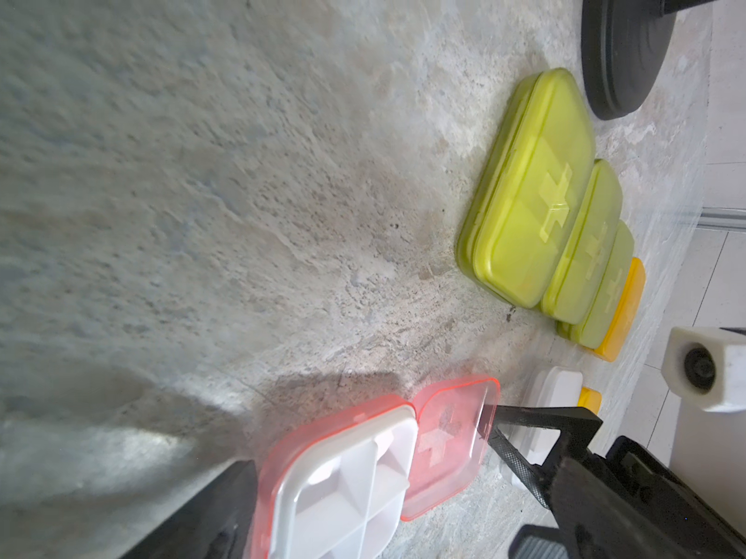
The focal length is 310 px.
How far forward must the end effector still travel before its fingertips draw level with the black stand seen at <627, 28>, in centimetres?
~15.2 cm.
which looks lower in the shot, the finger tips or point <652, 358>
The finger tips.
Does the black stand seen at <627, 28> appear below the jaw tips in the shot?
No.
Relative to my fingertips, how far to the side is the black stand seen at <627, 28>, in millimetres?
Right by 122 mm.
